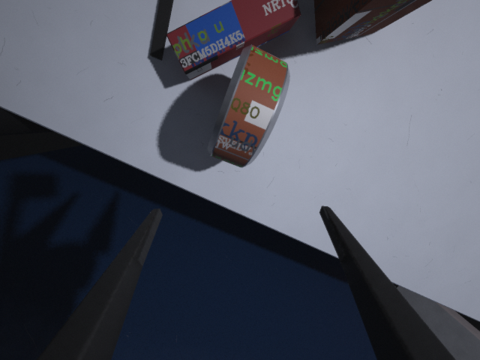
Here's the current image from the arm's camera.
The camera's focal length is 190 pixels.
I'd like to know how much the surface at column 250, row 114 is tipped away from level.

2 deg

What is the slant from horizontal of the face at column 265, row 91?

18 deg

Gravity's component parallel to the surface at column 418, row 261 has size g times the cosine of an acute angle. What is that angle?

90 deg

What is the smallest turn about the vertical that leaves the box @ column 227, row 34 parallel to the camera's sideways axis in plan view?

24 deg

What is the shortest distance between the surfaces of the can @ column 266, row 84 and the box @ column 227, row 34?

0.8 cm

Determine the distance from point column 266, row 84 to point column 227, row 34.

6.9 cm

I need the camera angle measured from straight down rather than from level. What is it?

18 deg

